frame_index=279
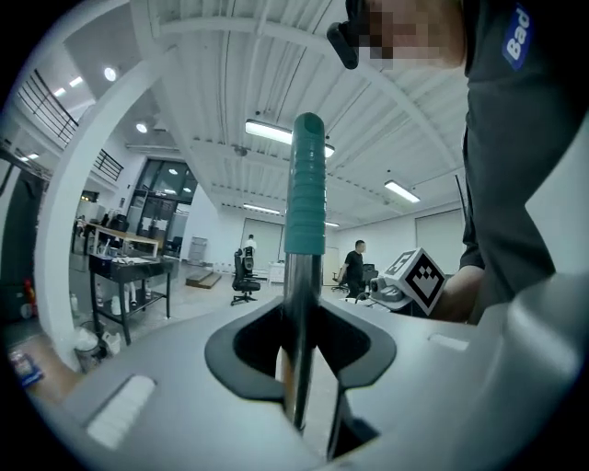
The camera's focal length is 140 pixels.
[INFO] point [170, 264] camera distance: 1.5 metres
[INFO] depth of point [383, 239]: 4.4 metres
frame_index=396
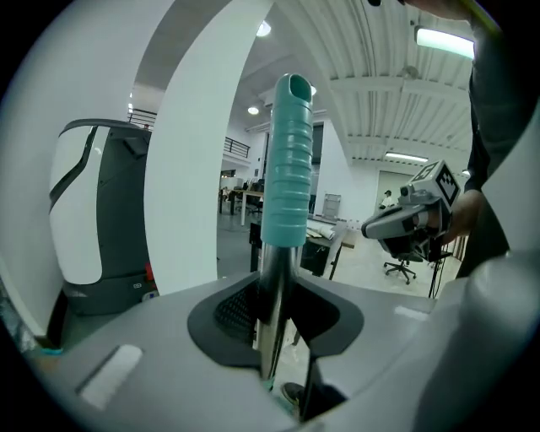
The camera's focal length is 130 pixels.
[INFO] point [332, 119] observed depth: 1.9 metres
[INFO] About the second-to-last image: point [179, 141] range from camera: 1.6 metres
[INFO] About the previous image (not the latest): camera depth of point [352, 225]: 5.8 metres
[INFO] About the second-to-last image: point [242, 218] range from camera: 5.6 metres
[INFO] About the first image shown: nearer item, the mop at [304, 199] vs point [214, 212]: the mop at [304, 199]
